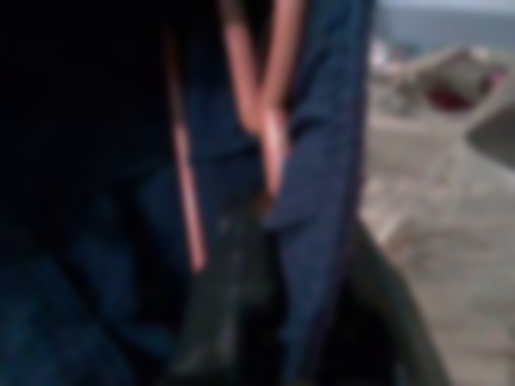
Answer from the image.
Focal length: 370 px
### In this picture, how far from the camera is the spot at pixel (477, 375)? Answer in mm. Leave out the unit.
812

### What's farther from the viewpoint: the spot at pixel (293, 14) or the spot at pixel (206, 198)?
spot at pixel (206, 198)

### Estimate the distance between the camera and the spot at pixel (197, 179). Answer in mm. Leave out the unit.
127

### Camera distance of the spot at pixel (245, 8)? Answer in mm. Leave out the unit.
96

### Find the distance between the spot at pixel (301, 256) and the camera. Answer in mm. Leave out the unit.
60

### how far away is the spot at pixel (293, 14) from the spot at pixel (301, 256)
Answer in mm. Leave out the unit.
46

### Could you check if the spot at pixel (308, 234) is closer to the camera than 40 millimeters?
no

